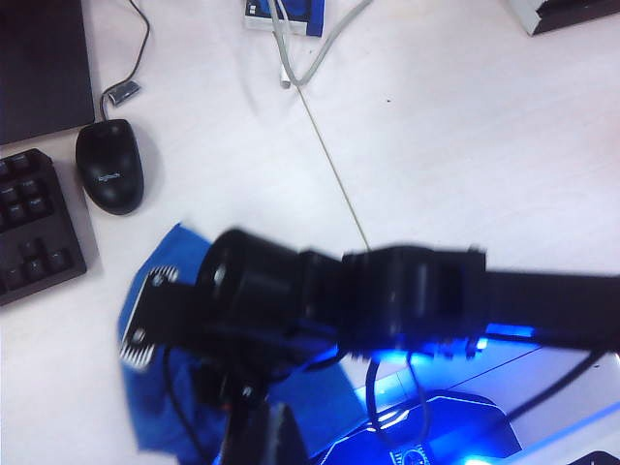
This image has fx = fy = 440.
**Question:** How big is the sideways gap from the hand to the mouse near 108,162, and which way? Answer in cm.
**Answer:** Left 20.8 cm.

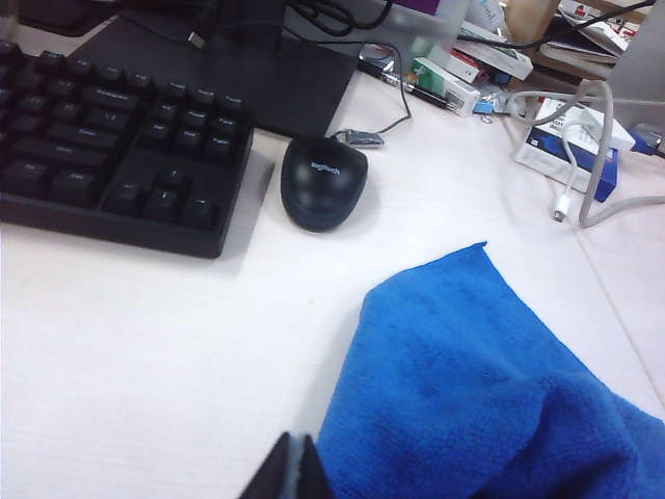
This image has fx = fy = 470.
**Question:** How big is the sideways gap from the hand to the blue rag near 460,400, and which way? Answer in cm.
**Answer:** Right 5.5 cm.

